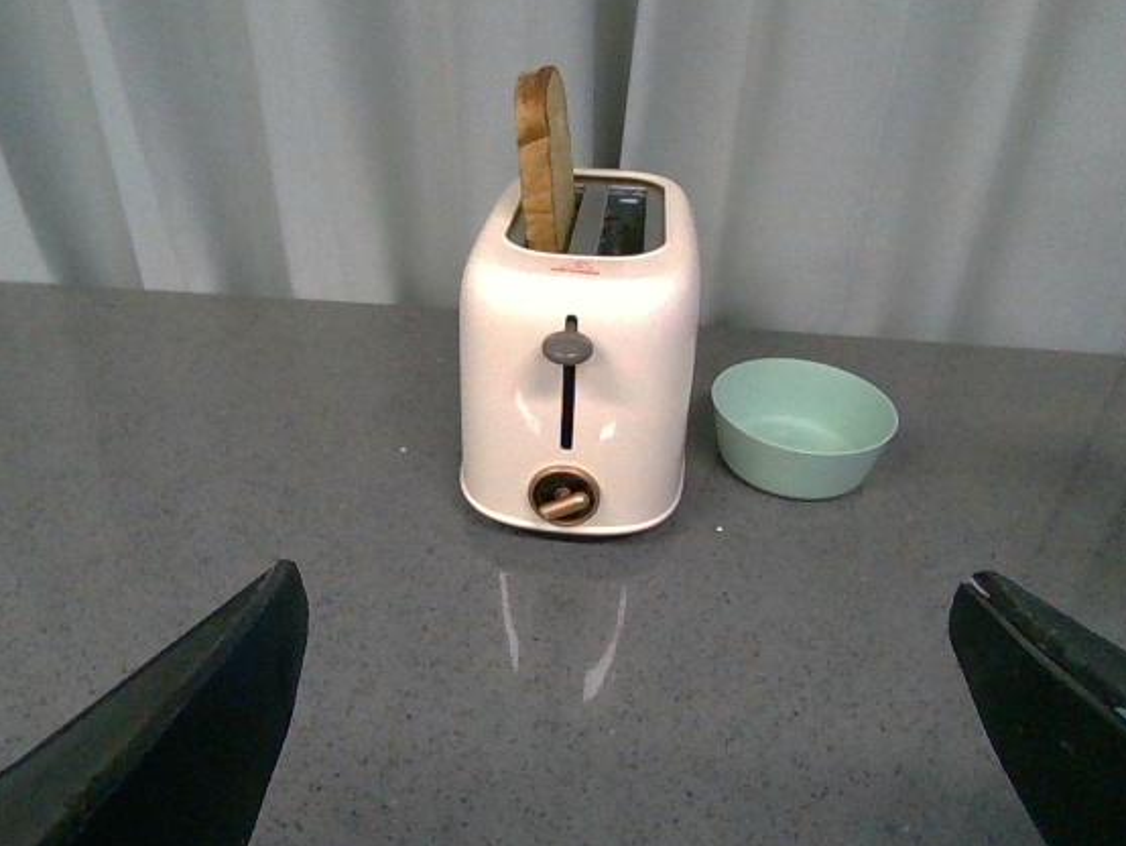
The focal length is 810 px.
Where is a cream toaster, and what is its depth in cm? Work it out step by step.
Location: (580, 336)
Edges: (460, 352), (694, 352)
Size in pixels = 694 - 460 = 234 px
Actual size ≈ 12.2 cm
Depth = focal length × actual size / size in pixels = 810 × 12.2 / 234 = 42.2 cm
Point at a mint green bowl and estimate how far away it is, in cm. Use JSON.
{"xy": [805, 428], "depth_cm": 58.5}
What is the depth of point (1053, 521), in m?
0.508
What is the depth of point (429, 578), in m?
0.450
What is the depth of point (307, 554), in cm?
46.4
